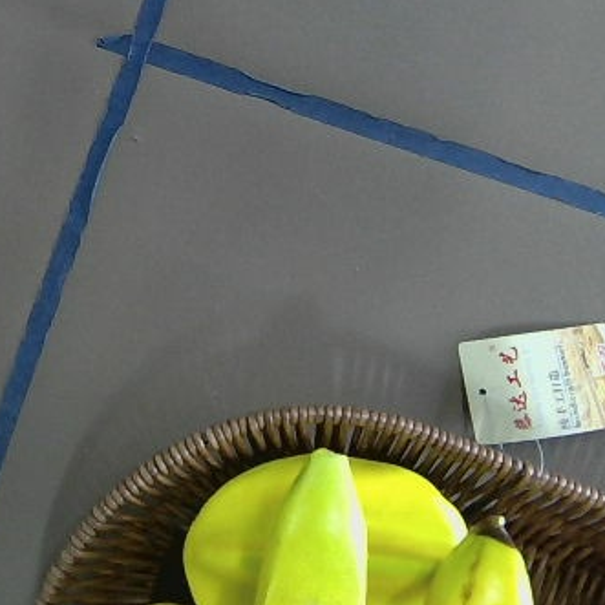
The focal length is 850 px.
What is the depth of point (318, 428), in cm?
31.7
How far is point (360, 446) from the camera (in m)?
0.319
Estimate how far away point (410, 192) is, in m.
0.360
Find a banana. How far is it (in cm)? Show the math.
Location: (313, 573)
Edges: (271, 542), (366, 542)
Size in pixels = 366 − 271 = 95 px
Physical size ≈ 2.9 cm
Distance = focal length × physical size ÷ size in pixels = 850 × 2.9 ÷ 95 = 25.9 cm
